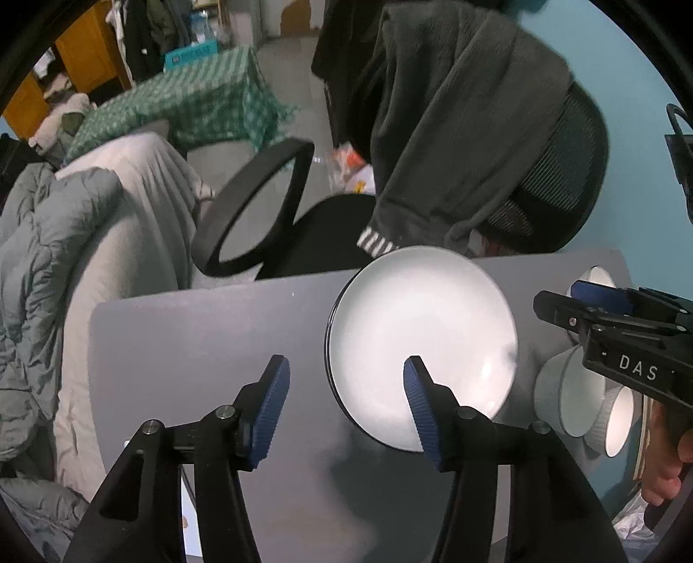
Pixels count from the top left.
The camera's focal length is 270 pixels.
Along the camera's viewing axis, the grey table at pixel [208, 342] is 22 centimetres out.
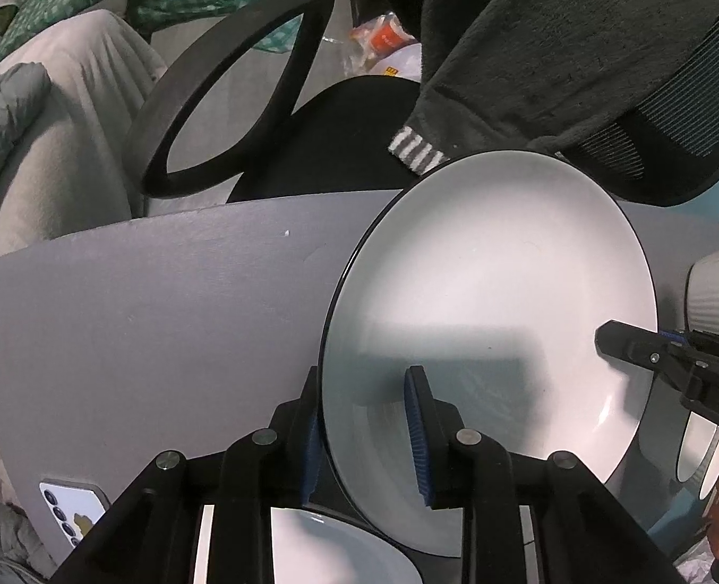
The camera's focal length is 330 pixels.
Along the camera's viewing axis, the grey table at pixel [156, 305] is 13 centimetres out.
